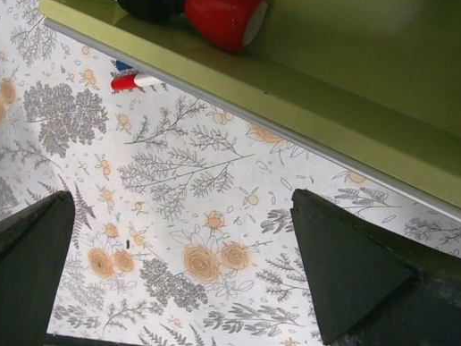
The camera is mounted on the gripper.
**If the olive-green tray at (394, 71) were slid sideways to the farther side edge of the photo, which edge would it reach, left or right?**
left

**If I poke the olive-green tray at (394, 71) on its left side, will it slide toward the centre of the photo?**
no

